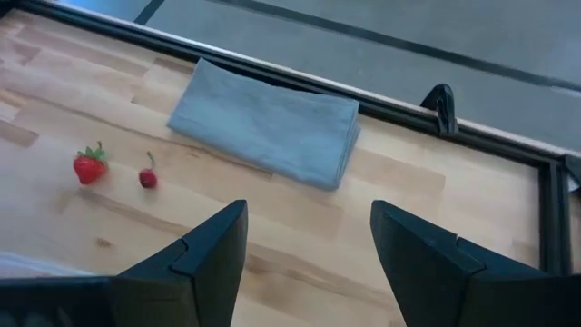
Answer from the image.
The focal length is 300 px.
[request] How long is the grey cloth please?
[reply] roughly 0.24 meters
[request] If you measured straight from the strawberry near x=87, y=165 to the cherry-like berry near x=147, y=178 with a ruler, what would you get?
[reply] roughly 0.07 meters
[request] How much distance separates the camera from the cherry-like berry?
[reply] roughly 0.36 meters
